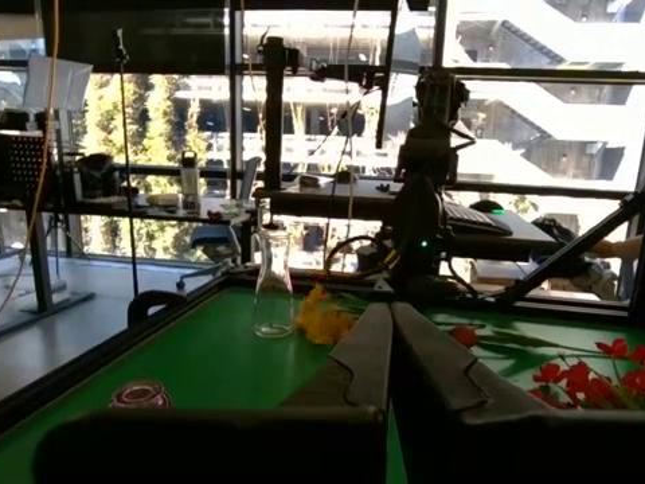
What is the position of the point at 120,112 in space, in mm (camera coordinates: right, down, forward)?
(-1565, -1007, 3489)

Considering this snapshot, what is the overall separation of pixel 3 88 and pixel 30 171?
5.839 ft

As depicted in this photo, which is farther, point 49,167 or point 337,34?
point 337,34

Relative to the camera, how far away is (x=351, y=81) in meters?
1.168

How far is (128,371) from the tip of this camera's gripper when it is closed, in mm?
481

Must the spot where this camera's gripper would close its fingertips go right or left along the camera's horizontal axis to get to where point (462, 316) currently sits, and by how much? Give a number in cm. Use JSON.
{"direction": "right", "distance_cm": 21.1}

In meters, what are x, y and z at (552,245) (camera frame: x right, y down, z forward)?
(0.551, 0.008, 1.001)

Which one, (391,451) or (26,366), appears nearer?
(391,451)

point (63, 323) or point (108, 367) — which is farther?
point (63, 323)

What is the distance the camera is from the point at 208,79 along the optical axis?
3340 millimetres

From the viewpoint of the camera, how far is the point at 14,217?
11.755 ft

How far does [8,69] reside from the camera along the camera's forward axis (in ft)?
11.071

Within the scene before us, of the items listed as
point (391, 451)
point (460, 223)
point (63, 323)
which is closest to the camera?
point (391, 451)

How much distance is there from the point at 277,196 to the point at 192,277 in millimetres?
2431

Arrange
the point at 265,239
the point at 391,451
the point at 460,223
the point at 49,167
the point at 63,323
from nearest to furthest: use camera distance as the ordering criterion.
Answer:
the point at 391,451
the point at 265,239
the point at 460,223
the point at 49,167
the point at 63,323

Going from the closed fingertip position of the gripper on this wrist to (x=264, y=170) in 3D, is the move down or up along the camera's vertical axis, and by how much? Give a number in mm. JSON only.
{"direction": "up", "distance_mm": 215}

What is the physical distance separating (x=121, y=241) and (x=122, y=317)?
1.044 metres

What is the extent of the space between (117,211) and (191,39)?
5.906 ft

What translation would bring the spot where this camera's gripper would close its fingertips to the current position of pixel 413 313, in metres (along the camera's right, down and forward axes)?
(0.002, -0.005, -0.016)

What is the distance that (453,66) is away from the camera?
10.024ft

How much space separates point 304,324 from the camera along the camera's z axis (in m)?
0.625

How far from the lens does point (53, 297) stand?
295.3cm

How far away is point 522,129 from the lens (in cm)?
308.5

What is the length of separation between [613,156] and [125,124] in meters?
3.669

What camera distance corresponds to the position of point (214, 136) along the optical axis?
3431 millimetres

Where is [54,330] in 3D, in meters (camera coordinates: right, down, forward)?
(-1.530, 0.505, 2.577)

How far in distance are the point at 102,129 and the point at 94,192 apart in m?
1.418
